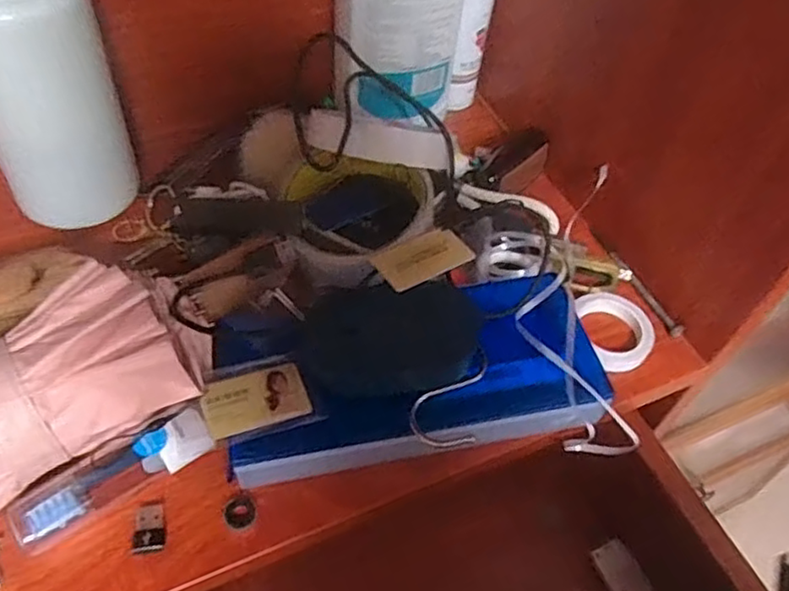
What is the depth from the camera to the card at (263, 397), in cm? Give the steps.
Edges: (202, 415), (305, 386)
Actual size parallel to the image plane ≈ 5.3 cm
Size in pixels = √((305 - 202)² + (415 - 386)²) = 107 px
Focal length ≈ 670 px
Depth = focal length × actual size / size in pixels = 670 × 5.3 / 107 = 33.2 cm
